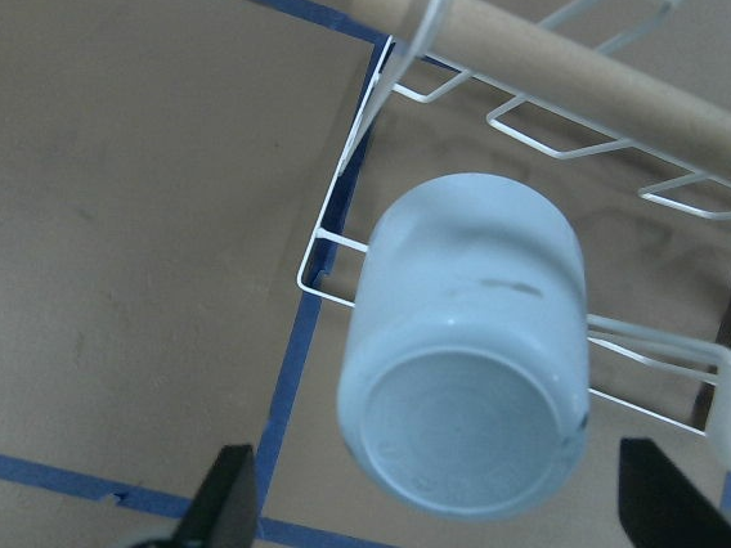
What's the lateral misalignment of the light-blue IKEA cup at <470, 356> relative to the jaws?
right: 6 millimetres
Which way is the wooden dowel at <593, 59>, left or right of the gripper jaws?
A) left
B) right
B
